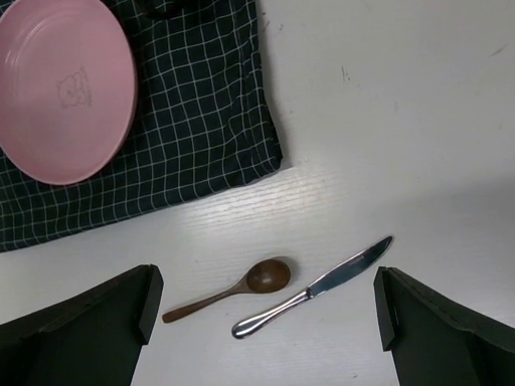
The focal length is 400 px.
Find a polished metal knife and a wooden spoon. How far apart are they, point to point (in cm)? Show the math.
Polished metal knife: pixel (360, 261), depth ~ 35.9 cm
Wooden spoon: pixel (269, 276), depth ~ 37.1 cm
Difference across the image ~ 8.5 cm
Depth difference = 37.1 - 35.9 = 1.2 cm
Straight-line distance = sqrt(difference across the image**2 + depth difference**2) = sqrt(8.5**2 + 1.2**2) = 8.6 cm
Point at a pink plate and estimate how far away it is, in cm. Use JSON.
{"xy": [58, 71], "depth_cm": 42.5}
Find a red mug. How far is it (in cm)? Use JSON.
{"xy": [155, 13], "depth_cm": 34.2}
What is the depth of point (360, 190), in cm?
35.2
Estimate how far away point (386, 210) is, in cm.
34.8
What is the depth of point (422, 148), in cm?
33.2
